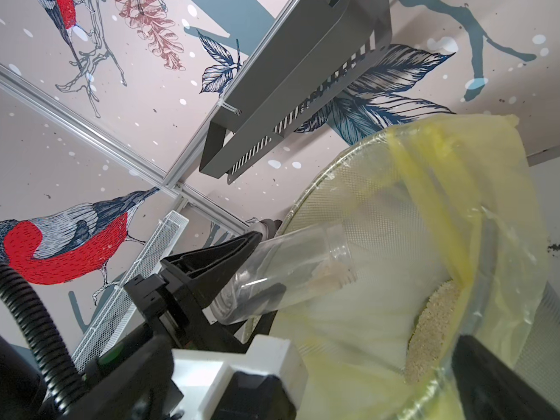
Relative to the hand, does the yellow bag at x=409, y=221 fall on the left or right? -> right
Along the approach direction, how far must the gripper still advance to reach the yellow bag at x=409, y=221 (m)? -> 0.250 m
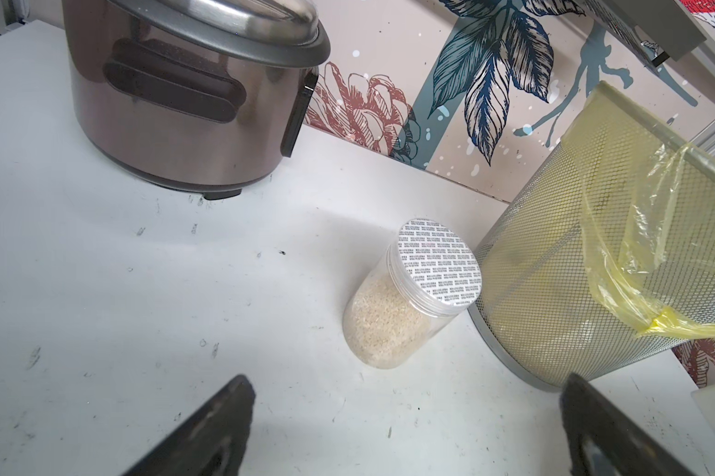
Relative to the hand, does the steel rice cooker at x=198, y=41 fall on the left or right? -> left
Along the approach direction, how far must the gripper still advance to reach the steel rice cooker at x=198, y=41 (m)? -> 0.174 m
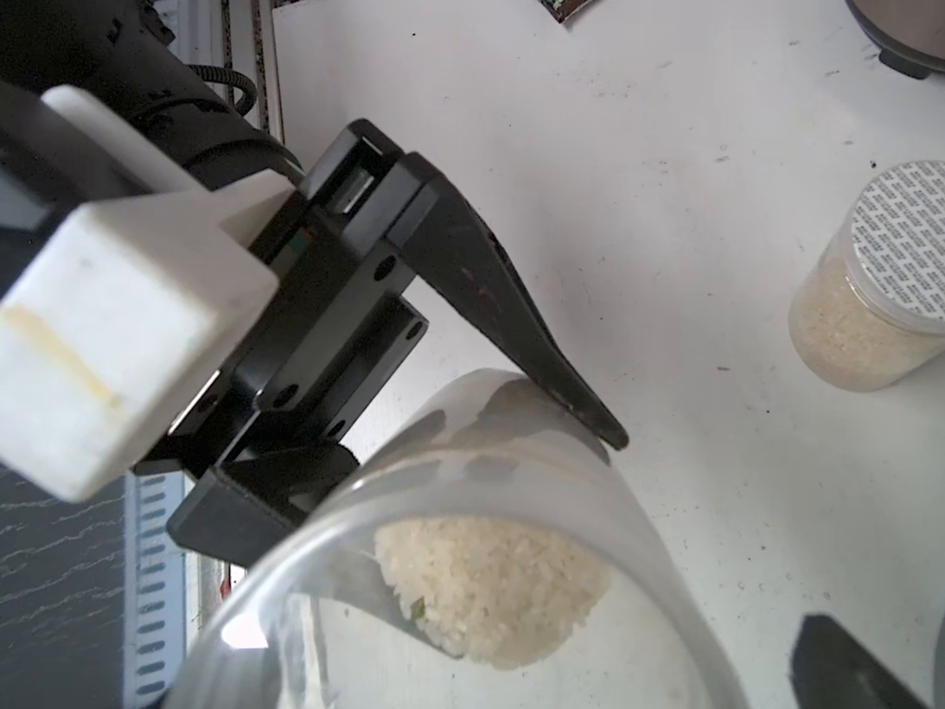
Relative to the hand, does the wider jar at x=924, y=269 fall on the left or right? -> right
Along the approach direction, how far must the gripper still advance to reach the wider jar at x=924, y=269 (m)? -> 0.199 m
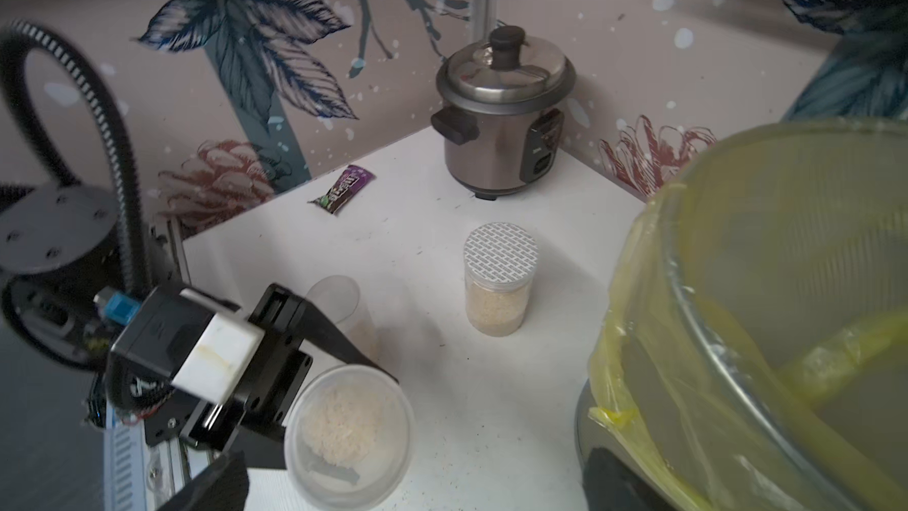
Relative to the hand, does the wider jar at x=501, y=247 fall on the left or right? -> right
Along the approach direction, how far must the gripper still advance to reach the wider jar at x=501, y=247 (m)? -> 0.300 m
